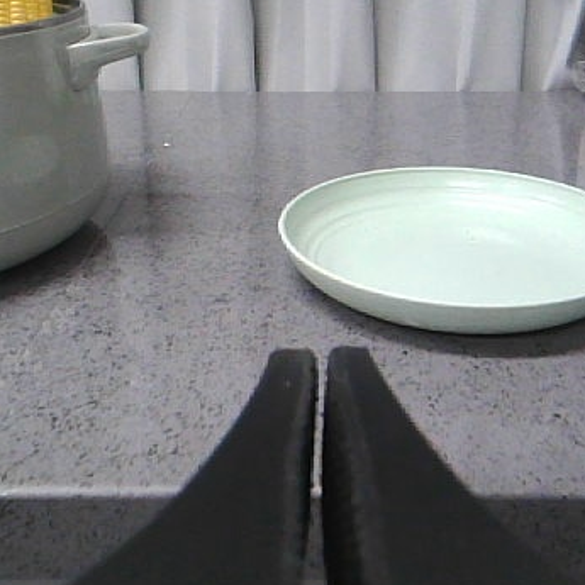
Query: Relative to my fingertips, how far to the side is the pale green plate at <477, 251>?
(1) 9.0 cm to the right
(2) 9.0 cm to the left
Result: (1) 9.0 cm to the right
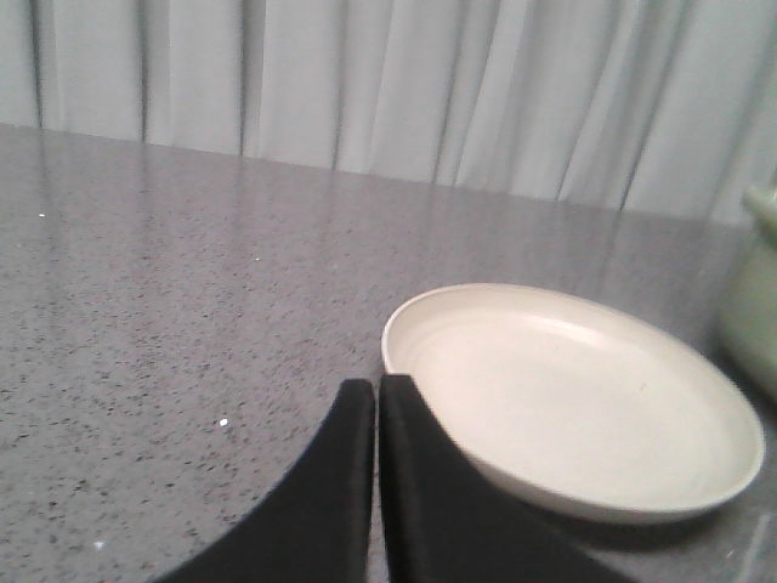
Query: Relative to my fingertips, how far to the side is the shallow pale round plate at <584, 409>?
(1) 11.8 cm to the left
(2) 11.8 cm to the right
Result: (2) 11.8 cm to the right
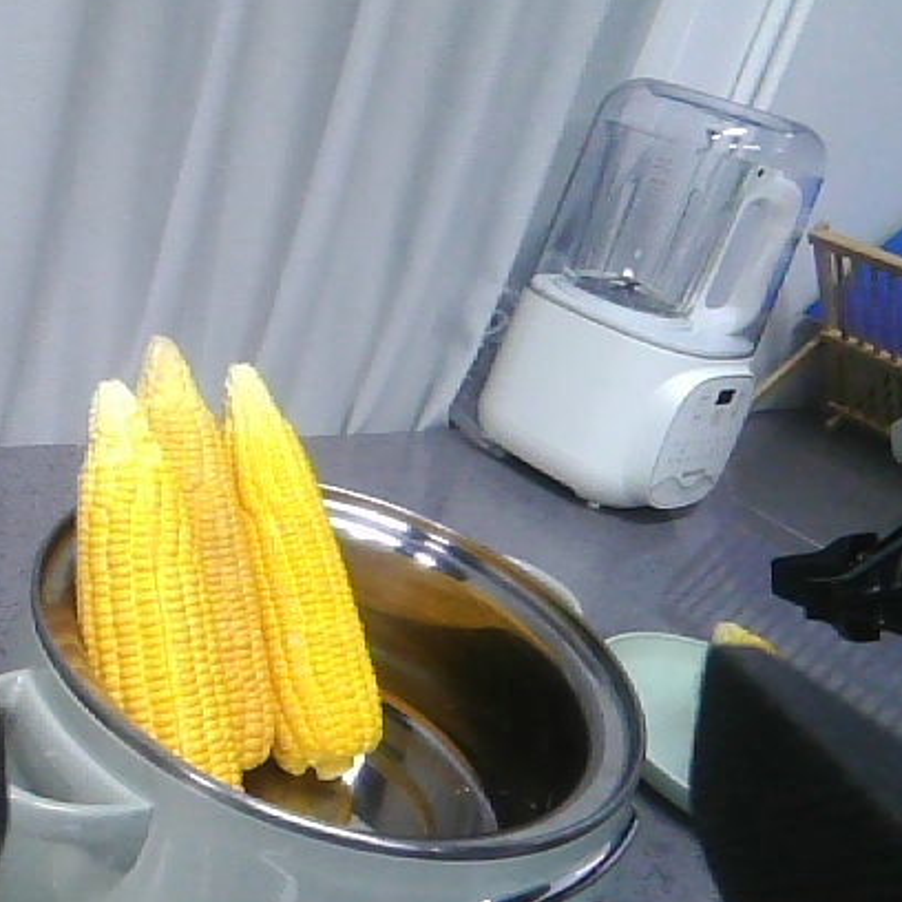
Query: Relative to my fingertips, how far to the side is the pale green round cooking pot at <407, 894>?
(1) 2.1 cm to the left
(2) 2.1 cm to the right
Result: (2) 2.1 cm to the right
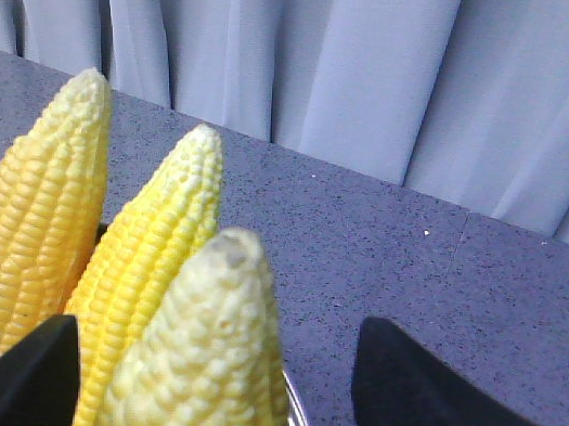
Query: Relative to my fingertips, how far to the side is the corn at <25, 248>?
(1) 6.5 cm to the left
(2) 6.5 cm to the right
Result: (1) 6.5 cm to the left
